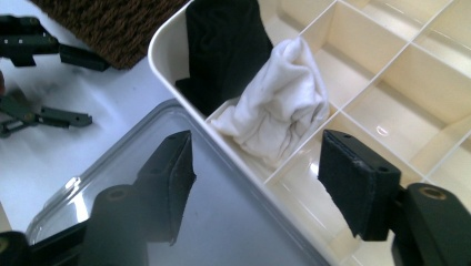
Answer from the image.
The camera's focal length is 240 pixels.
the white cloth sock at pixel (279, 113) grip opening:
4.9cm.
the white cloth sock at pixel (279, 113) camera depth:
15.3cm.
